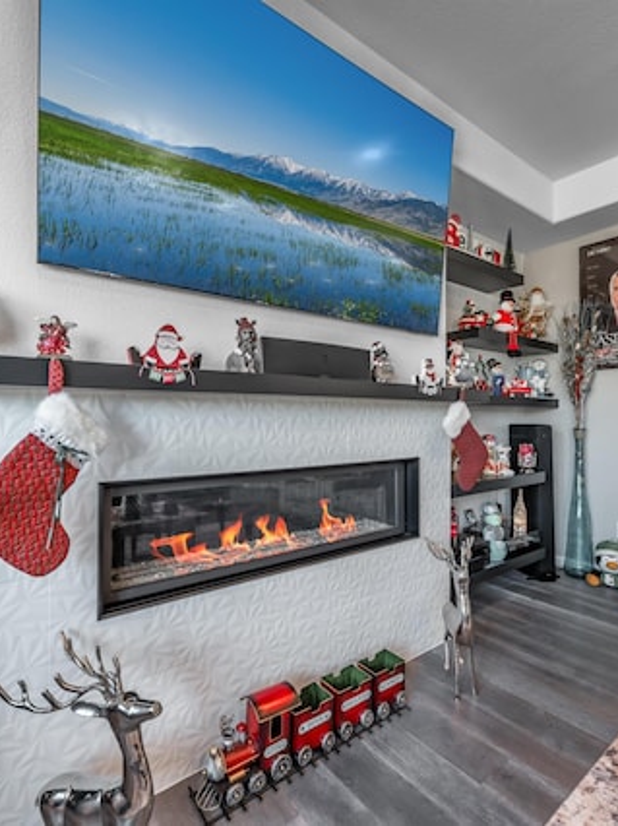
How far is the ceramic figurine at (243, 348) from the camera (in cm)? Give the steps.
Edge pixels: (248, 317), (242, 372)
True size ≈ 20.8 cm
Size in the image = √((248 - 242)² + (372 - 317)²) = 55 px
Focal length ≈ 430 px
Depth = focal length · true size / size in the image = 430 · 20.8 / 55 = 162.6 cm
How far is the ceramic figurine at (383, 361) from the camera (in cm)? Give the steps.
Edge pixels: (380, 341), (383, 382)
True size ≈ 19.9 cm
Size in the image = √((383 - 380)² + (382 - 341)²) = 41 px
Depth = focal length · true size / size in the image = 430 · 19.9 / 41 = 208.7 cm
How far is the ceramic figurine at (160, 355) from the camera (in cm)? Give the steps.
Edge pixels: (127, 355), (202, 356)
True size ≈ 23.3 cm
Size in the image = √((202 - 127)² + (356 - 355)²) = 75 px
Depth = focal length · true size / size in the image = 430 · 23.3 / 75 = 133.6 cm
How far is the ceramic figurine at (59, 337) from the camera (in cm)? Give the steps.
Edge pixels: (56, 315), (56, 358)
True size ≈ 12.4 cm
Size in the image = 358 - 315 = 43 px
Depth = focal length · true size / size in the image = 430 · 12.4 / 43 = 124.0 cm
